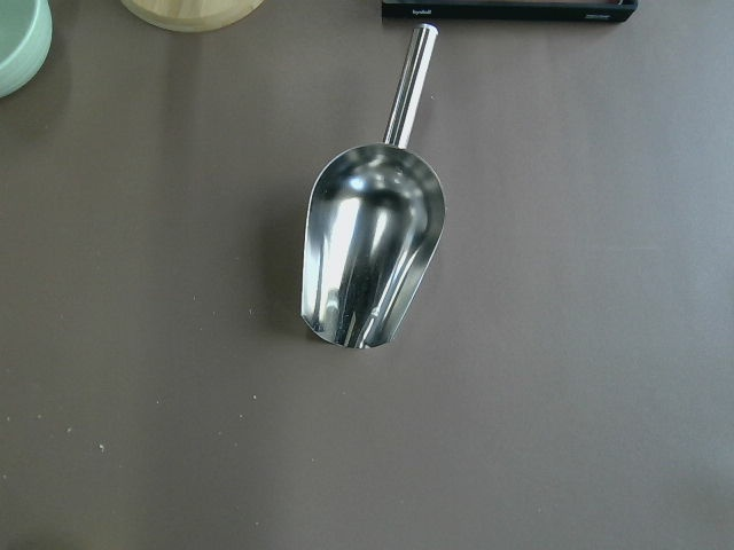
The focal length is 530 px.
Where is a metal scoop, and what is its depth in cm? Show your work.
Location: (375, 209)
Opposite edges: (320, 174), (442, 195)
Span in pixels = √((442 − 320)² + (195 − 174)²) = 124 px
Physical span ≈ 8.7 cm
Distance = focal length × physical span / span in pixels = 530 × 8.7 / 124 = 37.2 cm
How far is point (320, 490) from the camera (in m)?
0.37
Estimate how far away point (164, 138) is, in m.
0.42
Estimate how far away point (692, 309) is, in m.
0.40
